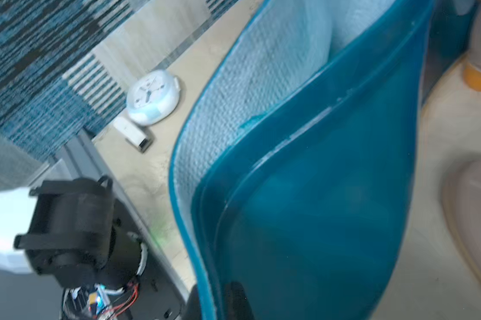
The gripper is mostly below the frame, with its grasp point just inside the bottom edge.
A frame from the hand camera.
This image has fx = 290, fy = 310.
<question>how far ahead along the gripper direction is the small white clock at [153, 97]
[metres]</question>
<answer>~0.423 m</answer>
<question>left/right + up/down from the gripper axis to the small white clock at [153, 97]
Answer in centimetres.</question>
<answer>11.4 cm to the left, then 7.9 cm down</answer>
